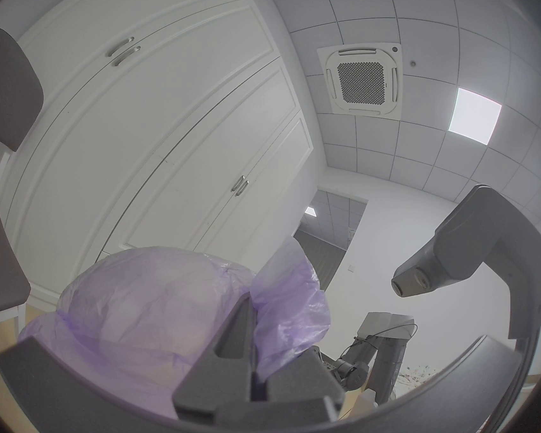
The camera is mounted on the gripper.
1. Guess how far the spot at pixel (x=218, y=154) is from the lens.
It's about 710 millimeters away.
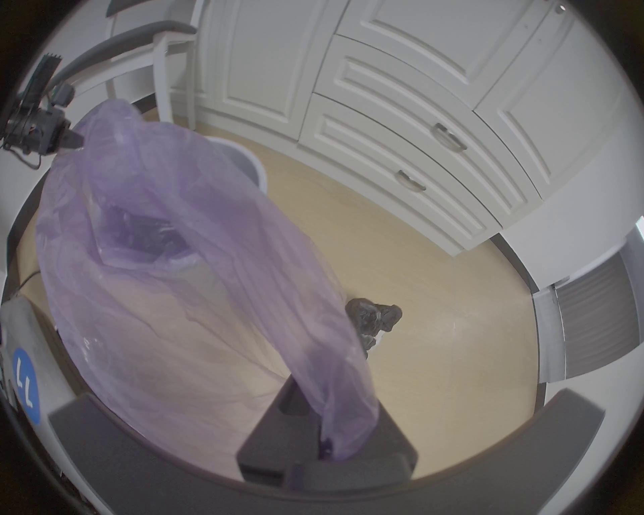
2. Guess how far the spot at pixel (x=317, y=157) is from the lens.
It's about 571 millimeters away.
